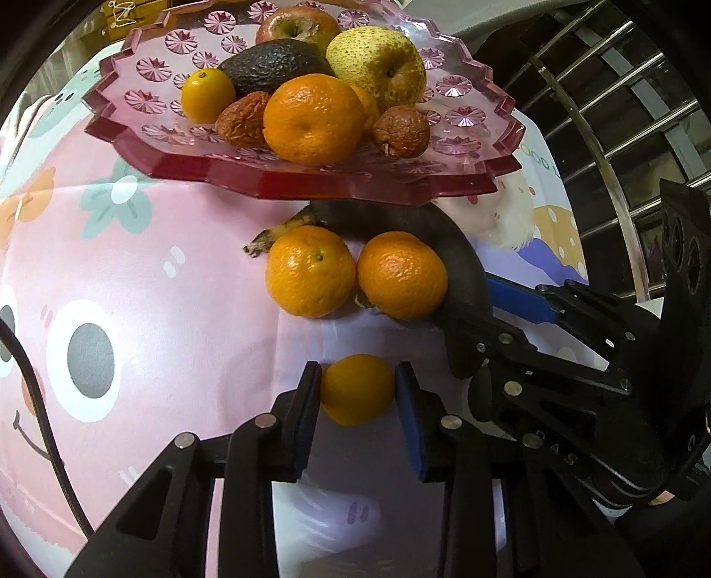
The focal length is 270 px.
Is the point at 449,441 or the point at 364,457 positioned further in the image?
the point at 364,457

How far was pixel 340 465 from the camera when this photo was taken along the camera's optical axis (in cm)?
12.6

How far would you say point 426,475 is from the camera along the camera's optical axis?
0.211 feet

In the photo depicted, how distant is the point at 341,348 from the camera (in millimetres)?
139

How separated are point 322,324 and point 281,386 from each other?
38mm

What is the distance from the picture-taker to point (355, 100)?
0.310ft

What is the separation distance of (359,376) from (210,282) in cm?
8.7

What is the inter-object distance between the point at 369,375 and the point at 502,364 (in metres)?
0.057

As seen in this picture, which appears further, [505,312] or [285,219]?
[505,312]

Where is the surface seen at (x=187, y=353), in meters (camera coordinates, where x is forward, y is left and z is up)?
(0.115, 0.082, -0.026)

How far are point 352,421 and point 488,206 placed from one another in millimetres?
190

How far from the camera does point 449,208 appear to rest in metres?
0.181

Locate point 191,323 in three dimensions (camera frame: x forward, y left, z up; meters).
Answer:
(0.119, 0.081, -0.011)

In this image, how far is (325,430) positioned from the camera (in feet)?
0.420

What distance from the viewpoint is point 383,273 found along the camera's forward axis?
114 millimetres

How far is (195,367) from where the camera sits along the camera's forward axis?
11.5cm

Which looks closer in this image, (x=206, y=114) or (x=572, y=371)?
(x=572, y=371)
